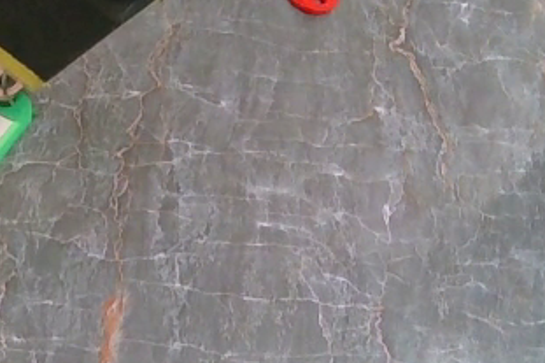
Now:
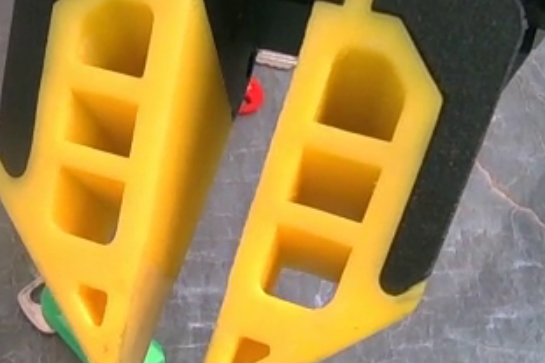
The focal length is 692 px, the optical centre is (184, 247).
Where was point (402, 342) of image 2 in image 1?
[468, 259]
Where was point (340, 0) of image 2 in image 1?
moved
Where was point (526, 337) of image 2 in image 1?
out of view
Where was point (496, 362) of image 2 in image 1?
out of view
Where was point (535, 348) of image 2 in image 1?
out of view
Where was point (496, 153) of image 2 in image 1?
out of view
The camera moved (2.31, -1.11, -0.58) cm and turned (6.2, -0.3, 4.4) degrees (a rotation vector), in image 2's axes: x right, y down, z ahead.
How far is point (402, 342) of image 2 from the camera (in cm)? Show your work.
Match in image 1: (468, 259)
Lens distortion: small
Corrected for the turn = (468, 259) rotated by (-6.2, 0.3, -4.4) degrees = (477, 312)
Disparity in x = 477 - 402 = 75 px
Pixels from centre = 477 - 184 = 293 px
Depth = (focal length · move right - pixels from centre · move ahead) / disparity = (692 · 2.31 - 293 · (-0.58)) / 75 = (1598.52 - (-169.94)) / 75 = 1768.46 / 75 = 23.6 cm
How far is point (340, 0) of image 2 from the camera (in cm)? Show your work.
Match in image 1: it moved, so can't triangulate
Estimated depth ≈ 8.7 cm
